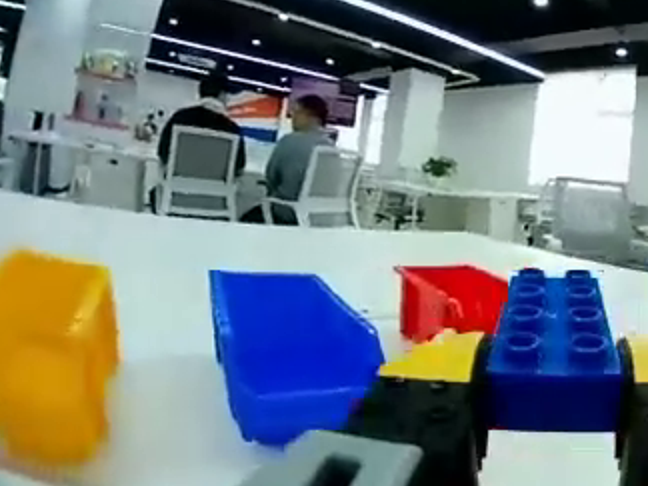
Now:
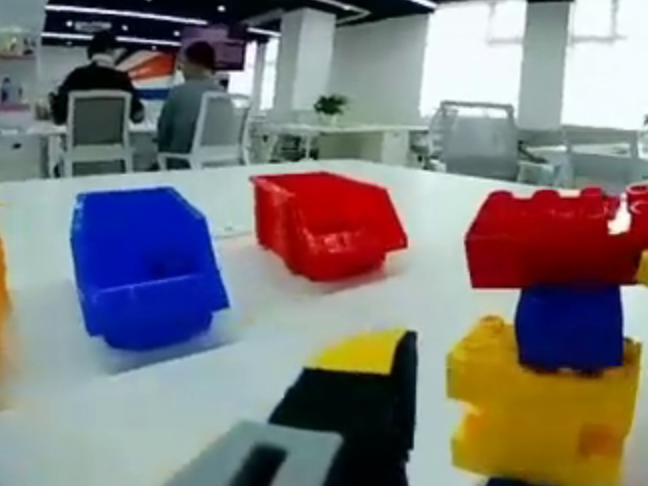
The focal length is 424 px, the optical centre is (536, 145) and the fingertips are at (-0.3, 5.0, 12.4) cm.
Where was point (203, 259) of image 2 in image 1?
[363, 368]
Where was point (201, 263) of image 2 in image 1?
[361, 372]
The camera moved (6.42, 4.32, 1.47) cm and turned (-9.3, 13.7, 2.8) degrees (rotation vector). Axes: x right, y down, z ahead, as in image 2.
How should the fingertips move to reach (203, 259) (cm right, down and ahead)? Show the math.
Match in image 1: (363, 368)
Lens distortion: too large to triangulate
Estimated depth ~ 21.7 cm
Right of the camera ~ -23.0 cm
Down from the camera ~ 7.8 cm
From the fingertips = (right, down, depth) - fingertips = (-23.0, 7.8, 21.7) - (-0.3, 5.0, 12.4) = (-22.7, 2.8, 9.3) cm
Would the fingertips close on that exact spot? no
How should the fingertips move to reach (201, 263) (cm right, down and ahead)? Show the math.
Match in image 1: (361, 372)
Lens distortion: too large to triangulate
Estimated depth ~ 22.0 cm
Right of the camera ~ -23.7 cm
Down from the camera ~ 8.3 cm
From the fingertips = (right, down, depth) - fingertips = (-23.7, 8.3, 22.0) - (-0.3, 5.0, 12.4) = (-23.4, 3.3, 9.6) cm
Would the fingertips close on that exact spot? no
